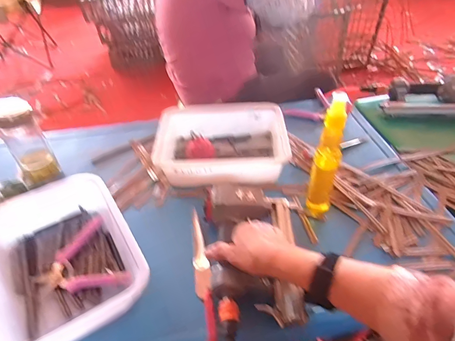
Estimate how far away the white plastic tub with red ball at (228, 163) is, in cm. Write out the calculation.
Edges: (151, 152), (290, 145)
Physical size across the line of sight: about 29.9 cm
Size in the image = sqrt((290 - 151)^2 + (152 - 145)^2) = 139 px
Focal length: about 330 px
Distance = focal length * physical size / size in the image = 330 * 29.9 / 139 = 71.0 cm
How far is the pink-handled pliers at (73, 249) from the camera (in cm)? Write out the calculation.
Edges: (99, 215), (41, 298)
Physical size across the line of sight: about 16.3 cm
Size in the image = sqrt((99 - 41)^2 + (298 - 215)^2) = 101 px
Distance = focal length * physical size / size in the image = 330 * 16.3 / 101 = 53.3 cm
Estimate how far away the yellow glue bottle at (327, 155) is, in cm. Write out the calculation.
Edges: (344, 92), (312, 216)
Physical size across the line of sight: about 21.1 cm
Size in the image = sqrt((344 - 312)^2 + (216 - 92)^2) = 128 px
Distance = focal length * physical size / size in the image = 330 * 21.1 / 128 = 54.4 cm
